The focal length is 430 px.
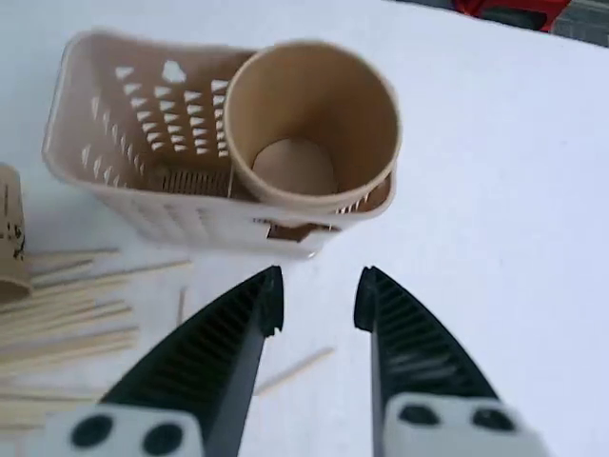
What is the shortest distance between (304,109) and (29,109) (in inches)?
9.65

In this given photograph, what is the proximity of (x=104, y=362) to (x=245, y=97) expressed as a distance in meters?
0.220

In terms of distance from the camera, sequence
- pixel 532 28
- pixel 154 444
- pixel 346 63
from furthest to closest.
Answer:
1. pixel 532 28
2. pixel 346 63
3. pixel 154 444

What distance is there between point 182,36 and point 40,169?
15.5cm

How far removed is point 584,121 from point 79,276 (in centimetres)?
44.7

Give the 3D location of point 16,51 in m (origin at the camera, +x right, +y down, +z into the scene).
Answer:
(-0.233, -0.140, 0.337)

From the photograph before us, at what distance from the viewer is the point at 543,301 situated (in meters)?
0.353

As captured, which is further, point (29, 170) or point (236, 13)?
point (236, 13)

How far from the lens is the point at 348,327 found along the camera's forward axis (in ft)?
1.070

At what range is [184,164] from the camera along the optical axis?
0.319m

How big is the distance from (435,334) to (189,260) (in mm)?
247

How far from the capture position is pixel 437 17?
0.402m

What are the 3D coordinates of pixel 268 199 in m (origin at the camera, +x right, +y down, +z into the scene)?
(-0.017, -0.012, 0.168)

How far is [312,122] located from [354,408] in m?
0.212

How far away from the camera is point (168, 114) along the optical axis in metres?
0.248

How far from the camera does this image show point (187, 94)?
0.738 ft

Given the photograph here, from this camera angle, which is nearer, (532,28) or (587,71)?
(587,71)

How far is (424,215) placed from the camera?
1.165 ft

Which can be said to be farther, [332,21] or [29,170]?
[332,21]

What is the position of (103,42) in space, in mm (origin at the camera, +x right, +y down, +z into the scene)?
(-89, -80, 184)

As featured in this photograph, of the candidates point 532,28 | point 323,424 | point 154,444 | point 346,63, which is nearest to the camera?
point 154,444

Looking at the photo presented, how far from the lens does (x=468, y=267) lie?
0.351 m

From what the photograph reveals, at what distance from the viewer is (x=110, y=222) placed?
31.7 centimetres
